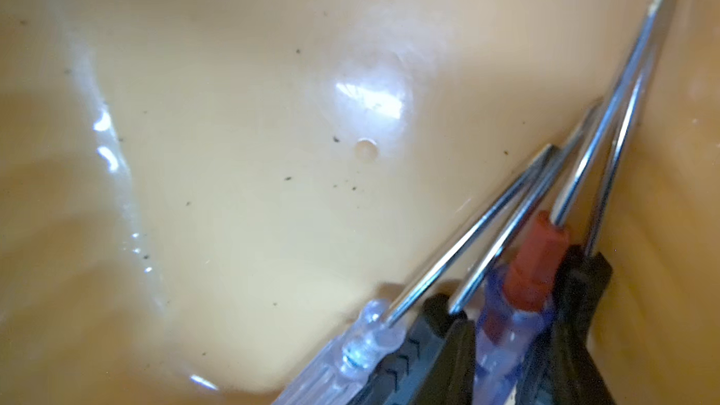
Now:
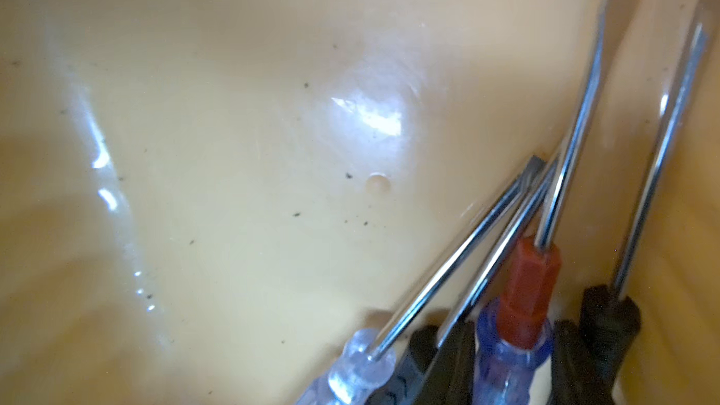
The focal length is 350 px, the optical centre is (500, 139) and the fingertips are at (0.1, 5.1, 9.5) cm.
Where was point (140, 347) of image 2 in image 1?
[138, 307]
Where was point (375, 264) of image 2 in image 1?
[365, 229]
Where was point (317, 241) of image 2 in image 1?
[307, 205]
